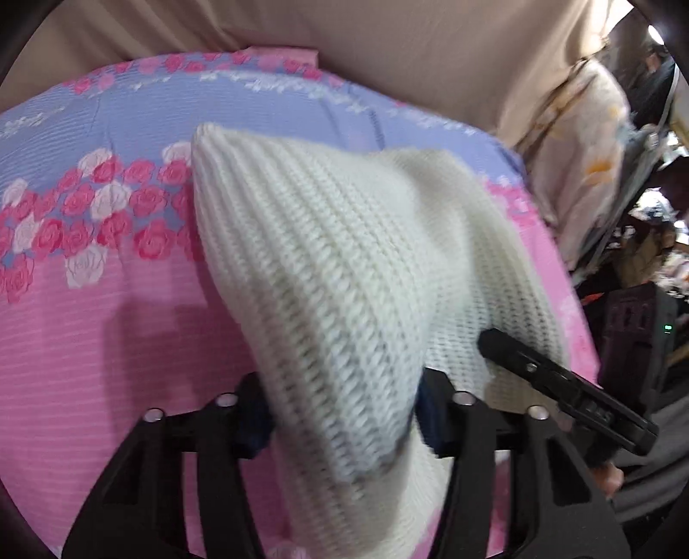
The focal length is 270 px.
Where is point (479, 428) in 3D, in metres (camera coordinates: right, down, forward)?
(0.039, 0.043, 0.060)

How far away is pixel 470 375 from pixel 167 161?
27.2 cm

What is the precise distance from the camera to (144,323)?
0.381ft

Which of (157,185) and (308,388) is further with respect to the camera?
(157,185)

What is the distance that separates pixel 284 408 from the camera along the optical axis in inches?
3.15

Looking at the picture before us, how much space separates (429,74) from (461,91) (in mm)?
97

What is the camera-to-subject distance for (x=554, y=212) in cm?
51.8

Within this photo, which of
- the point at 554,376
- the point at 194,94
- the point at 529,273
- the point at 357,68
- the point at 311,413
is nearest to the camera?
the point at 311,413

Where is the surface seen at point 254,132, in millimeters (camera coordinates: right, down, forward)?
(-87, -144, 218)

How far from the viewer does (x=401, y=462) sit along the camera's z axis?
0.270ft

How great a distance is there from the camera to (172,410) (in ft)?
0.340

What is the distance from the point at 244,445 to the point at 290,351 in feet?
0.109

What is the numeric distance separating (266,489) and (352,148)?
12.57 inches

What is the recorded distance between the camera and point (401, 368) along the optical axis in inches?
3.33

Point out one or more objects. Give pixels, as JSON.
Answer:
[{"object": "pale floral garment", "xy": [581, 164]}, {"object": "small white knit garment", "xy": [336, 267]}]

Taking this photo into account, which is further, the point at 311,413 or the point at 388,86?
the point at 388,86

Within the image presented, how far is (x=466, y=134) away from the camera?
1.430 ft

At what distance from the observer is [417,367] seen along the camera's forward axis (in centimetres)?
9.0
